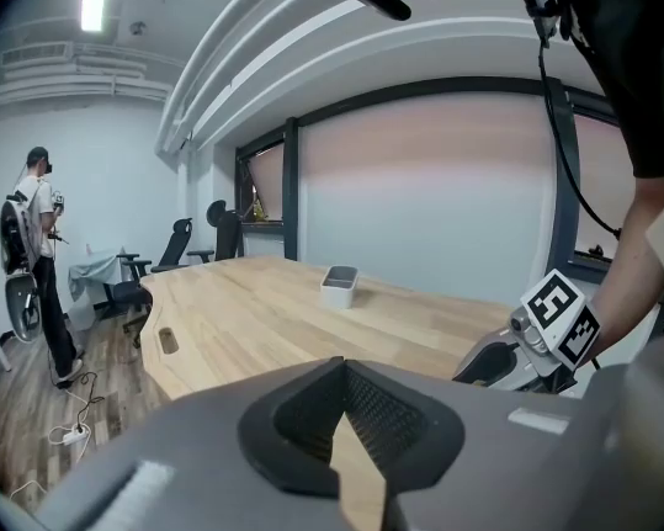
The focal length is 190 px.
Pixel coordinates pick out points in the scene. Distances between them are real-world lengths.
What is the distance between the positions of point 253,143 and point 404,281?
200.0cm

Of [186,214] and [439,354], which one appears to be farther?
[186,214]

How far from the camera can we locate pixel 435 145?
0.824 meters

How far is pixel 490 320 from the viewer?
406mm

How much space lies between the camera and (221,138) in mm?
1547

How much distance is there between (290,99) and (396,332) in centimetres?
151.1

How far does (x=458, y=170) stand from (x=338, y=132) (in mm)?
856

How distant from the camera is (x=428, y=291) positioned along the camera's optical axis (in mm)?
1006

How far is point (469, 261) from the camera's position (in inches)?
32.88

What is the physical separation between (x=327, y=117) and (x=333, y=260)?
1.091 m

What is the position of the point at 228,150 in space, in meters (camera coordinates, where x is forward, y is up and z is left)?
(1.803, 1.320, 1.198)

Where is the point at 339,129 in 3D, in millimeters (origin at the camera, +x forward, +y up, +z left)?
(1155, 968, -45)

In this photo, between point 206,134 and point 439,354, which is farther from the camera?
point 206,134

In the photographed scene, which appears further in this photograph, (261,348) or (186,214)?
(186,214)

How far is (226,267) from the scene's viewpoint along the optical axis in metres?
0.894

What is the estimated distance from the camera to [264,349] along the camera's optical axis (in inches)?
13.09

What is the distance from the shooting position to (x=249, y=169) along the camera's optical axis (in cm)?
198.1

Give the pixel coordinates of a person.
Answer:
[36, 240]
